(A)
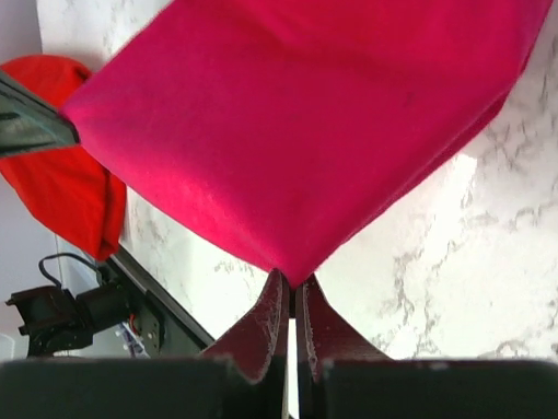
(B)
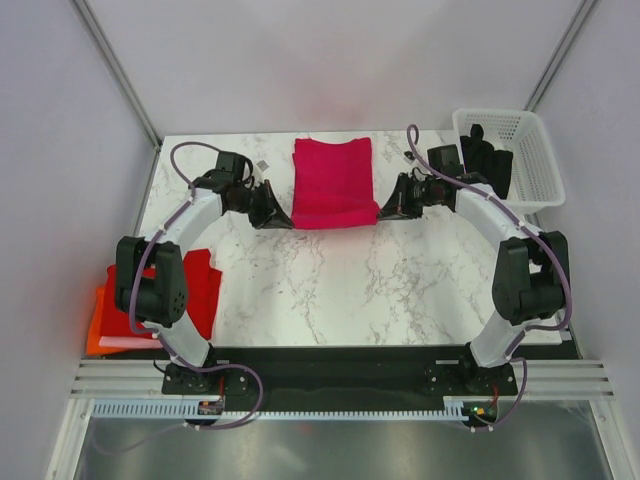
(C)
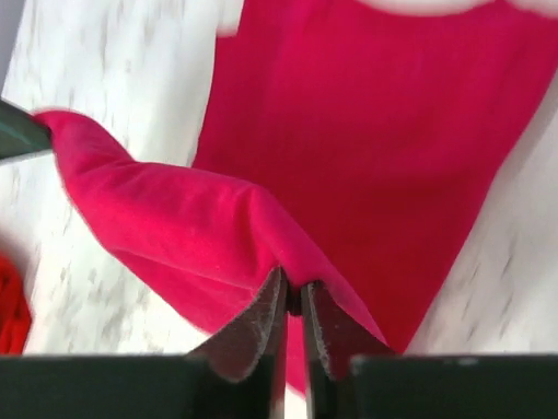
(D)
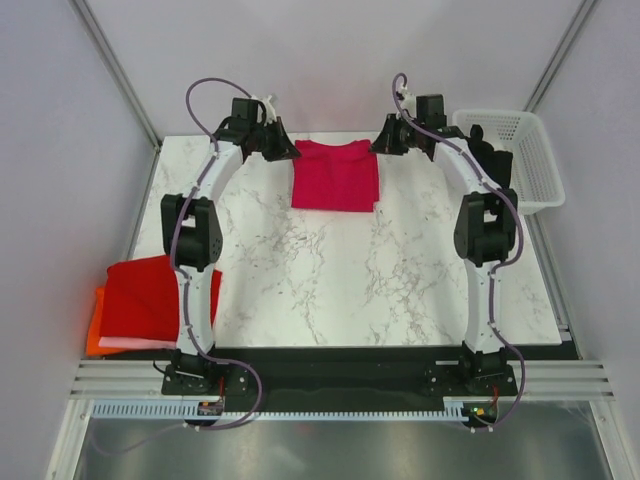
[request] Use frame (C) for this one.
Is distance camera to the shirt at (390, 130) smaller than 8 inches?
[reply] no
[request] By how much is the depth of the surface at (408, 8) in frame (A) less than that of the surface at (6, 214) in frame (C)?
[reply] 16.3 inches
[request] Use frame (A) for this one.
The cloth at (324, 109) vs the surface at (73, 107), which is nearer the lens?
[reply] the cloth at (324, 109)
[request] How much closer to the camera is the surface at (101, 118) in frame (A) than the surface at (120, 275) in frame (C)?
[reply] 7.1 inches
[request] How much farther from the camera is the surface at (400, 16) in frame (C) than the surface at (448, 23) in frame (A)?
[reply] 3.6 inches
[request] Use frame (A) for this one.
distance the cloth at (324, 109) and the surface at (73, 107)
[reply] approx. 6.9 inches
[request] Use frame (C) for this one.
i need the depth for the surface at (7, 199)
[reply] approx. 24.1 inches
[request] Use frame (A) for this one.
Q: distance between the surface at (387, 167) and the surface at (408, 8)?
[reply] approx. 3.5 inches
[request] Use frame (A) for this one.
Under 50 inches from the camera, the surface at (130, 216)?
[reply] yes
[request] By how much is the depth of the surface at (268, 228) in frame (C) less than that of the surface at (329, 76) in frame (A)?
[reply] 2.1 inches
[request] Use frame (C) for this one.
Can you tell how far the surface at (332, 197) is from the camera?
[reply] approx. 11.4 inches
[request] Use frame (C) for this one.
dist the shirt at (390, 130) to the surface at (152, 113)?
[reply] approx. 10.1 inches
